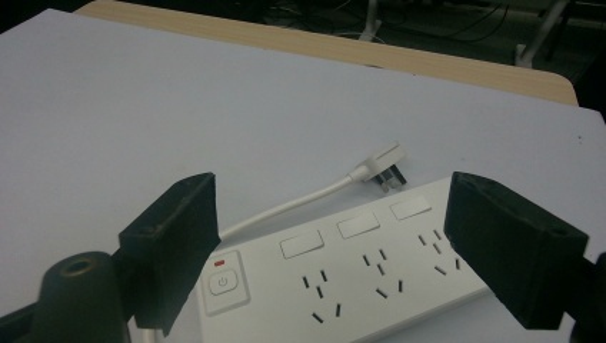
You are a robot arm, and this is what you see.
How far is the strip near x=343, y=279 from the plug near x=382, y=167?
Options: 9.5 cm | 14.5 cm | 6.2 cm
9.5 cm
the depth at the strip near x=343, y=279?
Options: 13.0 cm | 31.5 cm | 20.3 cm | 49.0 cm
20.3 cm
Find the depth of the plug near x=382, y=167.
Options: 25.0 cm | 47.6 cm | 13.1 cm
25.0 cm
